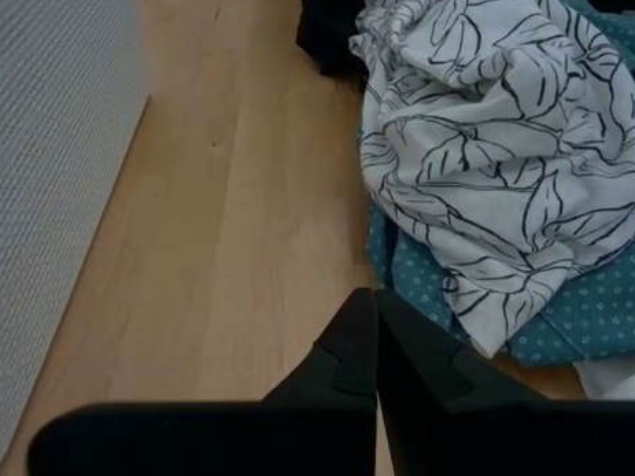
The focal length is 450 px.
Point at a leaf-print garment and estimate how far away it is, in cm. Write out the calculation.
Position in the image: (512, 168)
Opposite edges: (380, 206), (609, 44)
Size in pixels = √((609 − 380)² + (206 − 44)²) = 281 px
True size ≈ 15.0 cm
Distance = focal length × true size ÷ size in pixels = 450 × 15.0 ÷ 281 = 24.0 cm
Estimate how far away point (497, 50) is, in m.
0.229
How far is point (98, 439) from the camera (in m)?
0.035
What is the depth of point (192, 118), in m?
0.327
